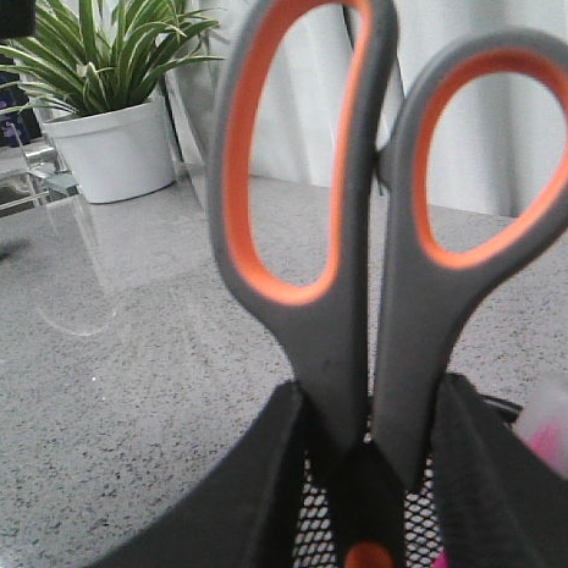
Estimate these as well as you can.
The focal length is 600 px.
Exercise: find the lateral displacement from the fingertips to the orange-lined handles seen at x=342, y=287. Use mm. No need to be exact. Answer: Left 6 mm.
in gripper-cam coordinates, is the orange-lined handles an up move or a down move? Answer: Up.
